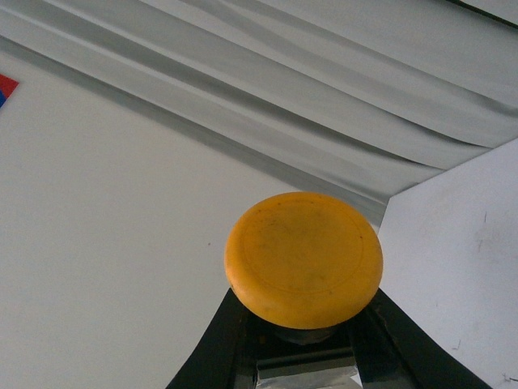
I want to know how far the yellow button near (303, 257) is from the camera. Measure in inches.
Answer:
2.8
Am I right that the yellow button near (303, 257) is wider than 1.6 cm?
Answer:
yes
